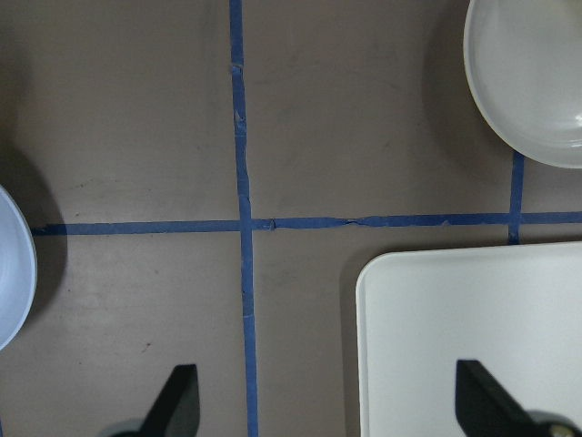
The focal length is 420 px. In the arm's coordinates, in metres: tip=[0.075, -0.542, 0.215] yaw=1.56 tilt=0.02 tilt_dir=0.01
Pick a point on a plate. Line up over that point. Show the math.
Plate: pixel (522, 45)
Going straight down, the gripper lands at: (307, 258)
Offset right in the image ≈ 0.179 m
Offset up in the image ≈ 0.176 m
Image right, in the arm's axes = (cos(yaw), sin(yaw)) = (cos(1.56), sin(1.56)) = (0.011, 1.000)
Image up, in the arm's axes = (-sin(yaw), cos(yaw)) = (-1.000, 0.011)
Move = offset right × image right + offset up × image up = 0.179 × (0.011, 1.000) + 0.176 × (-1.000, 0.011) = (-0.174, 0.181) m
Goal = tip + move = (0.075, -0.542) + (-0.174, 0.181) = (-0.099, -0.361) m
Distance to move = √((-0.174)² + 0.181²) = 0.251 m
Lined up to begin with (within 0.02 m)? 0.251 ≥ 0.02, so no
